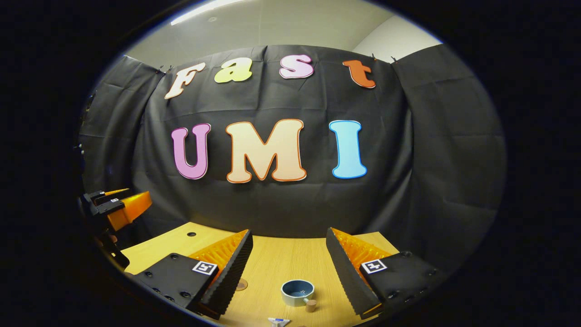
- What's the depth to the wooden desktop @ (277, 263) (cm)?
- About 45.0 centimeters
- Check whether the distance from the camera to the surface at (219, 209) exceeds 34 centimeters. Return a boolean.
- True
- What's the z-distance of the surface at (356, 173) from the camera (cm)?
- About 65.8 centimeters
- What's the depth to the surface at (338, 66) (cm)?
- About 70.5 centimeters
